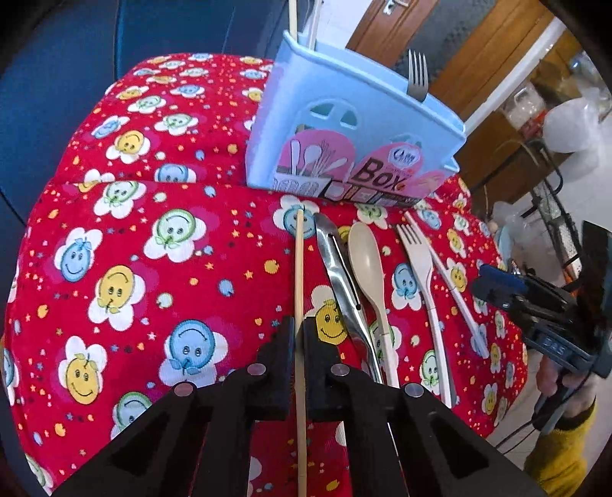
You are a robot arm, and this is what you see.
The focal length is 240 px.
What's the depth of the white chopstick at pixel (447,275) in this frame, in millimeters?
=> I'd estimate 192 mm.
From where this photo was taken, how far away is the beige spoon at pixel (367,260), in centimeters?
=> 15.9 cm or so.
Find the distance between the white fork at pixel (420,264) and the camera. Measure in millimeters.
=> It's 177 mm away.
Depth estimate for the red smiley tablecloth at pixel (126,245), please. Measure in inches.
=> I'd say 4.6 in.
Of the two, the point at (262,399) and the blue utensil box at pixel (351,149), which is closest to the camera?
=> Going with the point at (262,399).
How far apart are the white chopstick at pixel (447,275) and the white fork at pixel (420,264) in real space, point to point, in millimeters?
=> It's about 44 mm.
